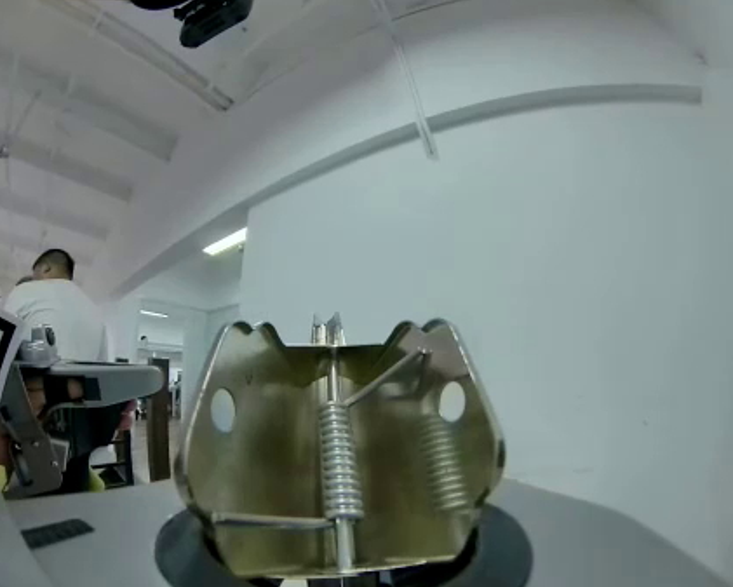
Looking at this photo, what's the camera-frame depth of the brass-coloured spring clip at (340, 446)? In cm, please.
approx. 9.1 cm

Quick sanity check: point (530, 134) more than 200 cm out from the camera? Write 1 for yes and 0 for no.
0

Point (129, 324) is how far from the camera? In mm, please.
approx. 3101 mm

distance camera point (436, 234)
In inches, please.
approx. 34.8 in

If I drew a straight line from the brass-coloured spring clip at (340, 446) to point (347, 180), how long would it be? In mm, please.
approx. 1172 mm

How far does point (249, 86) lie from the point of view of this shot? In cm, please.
approx. 171.4 cm

